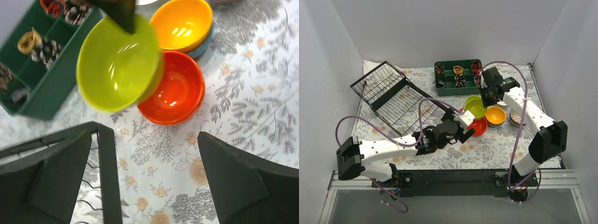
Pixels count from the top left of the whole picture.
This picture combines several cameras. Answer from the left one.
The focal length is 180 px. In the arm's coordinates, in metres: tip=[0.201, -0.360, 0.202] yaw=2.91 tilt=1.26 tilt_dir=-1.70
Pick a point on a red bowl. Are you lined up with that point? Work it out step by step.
Red bowl: pixel (175, 91)
Spot straight below the gripper: (177, 161)
Error right in the image: about 0.009 m
Error up in the image: about 0.112 m
Image right, in the arm's axes = (cos(yaw), sin(yaw)) = (cos(2.91), sin(2.91)) = (-0.973, 0.230)
Image up, in the arm's axes = (-sin(yaw), cos(yaw)) = (-0.230, -0.973)
Move = error right * image right + error up * image up = 0.009 * (-0.973, 0.230) + 0.112 * (-0.230, -0.973) = (-0.035, -0.107) m
Goal = tip + move = (0.201, -0.360) + (-0.035, -0.107) = (0.166, -0.467) m
Distance to move = sqrt((-0.035)^2 + (-0.107)^2) = 0.113 m
Lined up (within 0.02 m)? 0.113 >= 0.02, so no
